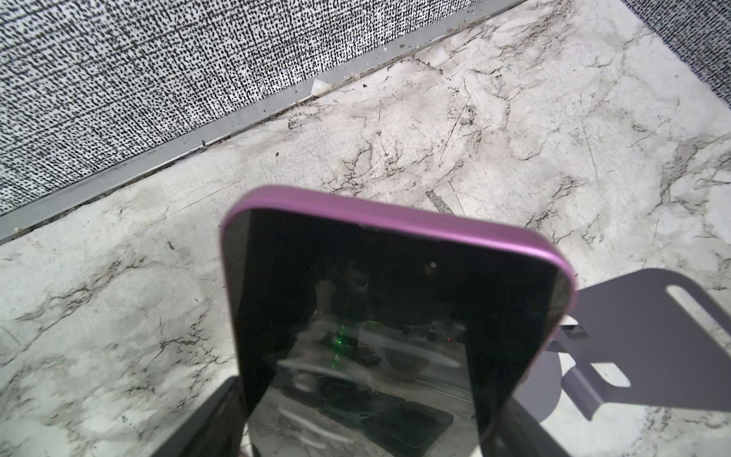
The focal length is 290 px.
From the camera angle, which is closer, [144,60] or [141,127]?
[144,60]

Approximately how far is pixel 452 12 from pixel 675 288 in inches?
13.19

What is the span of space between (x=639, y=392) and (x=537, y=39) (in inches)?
11.92

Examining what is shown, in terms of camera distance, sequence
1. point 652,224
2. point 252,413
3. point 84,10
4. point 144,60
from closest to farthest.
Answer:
point 252,413 → point 84,10 → point 144,60 → point 652,224

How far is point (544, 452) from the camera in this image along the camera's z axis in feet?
0.211

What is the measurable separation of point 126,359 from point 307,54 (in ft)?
0.947

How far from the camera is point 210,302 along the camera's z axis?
0.739 ft

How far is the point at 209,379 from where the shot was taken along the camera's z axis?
0.210 meters

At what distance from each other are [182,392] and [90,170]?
0.218 m

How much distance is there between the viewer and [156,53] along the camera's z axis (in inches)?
8.93

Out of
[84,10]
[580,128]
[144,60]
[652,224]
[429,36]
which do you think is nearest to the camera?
[84,10]

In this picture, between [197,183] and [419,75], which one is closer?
[197,183]

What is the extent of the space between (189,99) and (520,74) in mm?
315

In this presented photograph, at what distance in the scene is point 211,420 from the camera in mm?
75

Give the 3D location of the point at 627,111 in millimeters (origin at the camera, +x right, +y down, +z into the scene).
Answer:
(245, -103, 280)

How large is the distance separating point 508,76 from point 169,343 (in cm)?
36.8

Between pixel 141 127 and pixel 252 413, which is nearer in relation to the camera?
pixel 252 413

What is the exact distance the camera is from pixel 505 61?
0.965 ft

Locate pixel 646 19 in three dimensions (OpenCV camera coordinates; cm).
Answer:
(34.3, -23.9, 36.5)

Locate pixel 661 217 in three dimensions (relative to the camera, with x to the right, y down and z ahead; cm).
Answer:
(24.7, -0.9, 25.1)

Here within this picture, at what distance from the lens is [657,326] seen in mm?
122

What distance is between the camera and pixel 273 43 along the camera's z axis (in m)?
0.265

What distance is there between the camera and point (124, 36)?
0.686 ft
